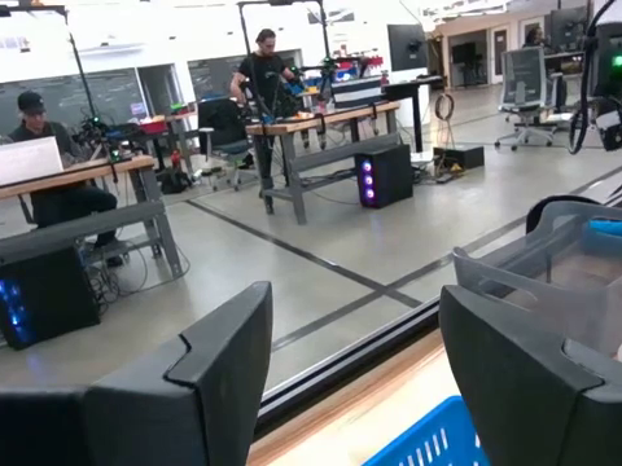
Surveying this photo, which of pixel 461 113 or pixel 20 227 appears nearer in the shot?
pixel 20 227

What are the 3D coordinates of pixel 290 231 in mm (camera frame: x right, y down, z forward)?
(-155, -15, 3305)

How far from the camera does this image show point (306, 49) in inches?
183.07

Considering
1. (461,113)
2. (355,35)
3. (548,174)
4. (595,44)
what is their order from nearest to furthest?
(595,44)
(548,174)
(355,35)
(461,113)

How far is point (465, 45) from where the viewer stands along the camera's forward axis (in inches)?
181.82

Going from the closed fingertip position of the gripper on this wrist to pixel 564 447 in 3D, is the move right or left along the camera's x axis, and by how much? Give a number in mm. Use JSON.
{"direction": "right", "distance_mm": 26}

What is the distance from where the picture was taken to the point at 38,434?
0.116 feet

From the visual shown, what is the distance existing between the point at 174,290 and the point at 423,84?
272.8 centimetres

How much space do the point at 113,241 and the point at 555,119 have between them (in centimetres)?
433.5

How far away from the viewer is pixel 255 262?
2877 millimetres

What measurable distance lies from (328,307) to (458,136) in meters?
3.247

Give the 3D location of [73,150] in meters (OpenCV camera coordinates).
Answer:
(-1.447, -0.501, 2.573)

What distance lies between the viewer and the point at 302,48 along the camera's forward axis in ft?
15.230

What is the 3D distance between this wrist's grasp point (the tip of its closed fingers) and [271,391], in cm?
27.1

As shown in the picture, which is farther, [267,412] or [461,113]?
[461,113]

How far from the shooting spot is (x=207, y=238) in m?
3.465

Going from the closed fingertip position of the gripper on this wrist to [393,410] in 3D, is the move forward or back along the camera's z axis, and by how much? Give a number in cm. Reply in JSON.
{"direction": "forward", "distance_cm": 21.5}

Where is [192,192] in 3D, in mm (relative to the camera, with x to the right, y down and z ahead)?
(-1390, -479, 4966)

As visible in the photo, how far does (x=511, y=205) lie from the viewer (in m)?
3.042

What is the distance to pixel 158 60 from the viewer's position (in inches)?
172.40

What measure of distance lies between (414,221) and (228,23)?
3.079 meters

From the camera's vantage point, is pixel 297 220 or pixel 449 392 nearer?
pixel 449 392

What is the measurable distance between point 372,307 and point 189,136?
3.038m

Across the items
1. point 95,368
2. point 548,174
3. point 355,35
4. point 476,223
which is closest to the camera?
point 95,368

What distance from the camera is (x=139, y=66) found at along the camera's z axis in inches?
169.03

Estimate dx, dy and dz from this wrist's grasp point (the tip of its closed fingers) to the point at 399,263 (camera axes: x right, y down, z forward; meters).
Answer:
(0.518, 0.162, 2.387)

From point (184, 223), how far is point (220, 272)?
1322 millimetres
